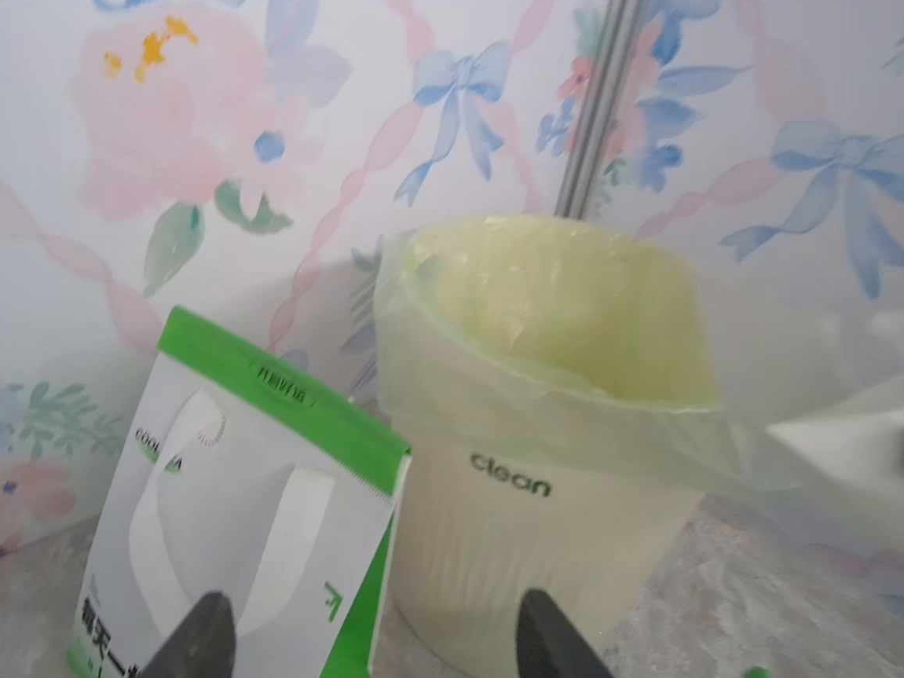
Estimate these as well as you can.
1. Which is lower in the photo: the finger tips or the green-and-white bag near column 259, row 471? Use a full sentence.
The finger tips are lower in the photo.
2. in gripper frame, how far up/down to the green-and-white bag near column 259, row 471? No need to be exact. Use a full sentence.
The TCP, moving up or down in the gripper's frame to center on the green-and-white bag near column 259, row 471, needs to go 6 in down.
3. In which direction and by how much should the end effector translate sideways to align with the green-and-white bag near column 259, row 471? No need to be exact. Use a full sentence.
The left/right gap between the gripper fingers and the green-and-white bag measures 3 in to the left.
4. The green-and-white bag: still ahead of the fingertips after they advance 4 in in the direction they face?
yes
